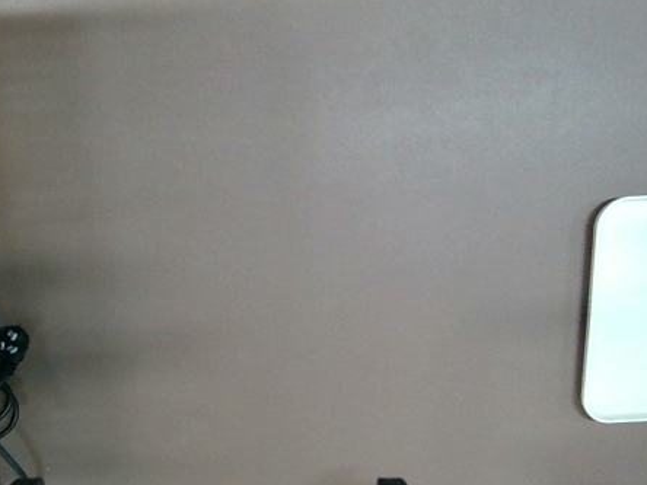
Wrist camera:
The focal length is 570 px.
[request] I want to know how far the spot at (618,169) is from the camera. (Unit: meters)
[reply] 0.630 m
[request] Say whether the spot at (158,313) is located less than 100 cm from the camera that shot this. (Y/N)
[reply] Y
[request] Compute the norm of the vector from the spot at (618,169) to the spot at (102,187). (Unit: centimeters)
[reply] 54.1 cm
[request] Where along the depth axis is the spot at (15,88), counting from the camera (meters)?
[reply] 0.552 m
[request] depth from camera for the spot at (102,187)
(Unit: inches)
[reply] 22.5 in
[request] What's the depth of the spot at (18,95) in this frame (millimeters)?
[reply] 553 mm
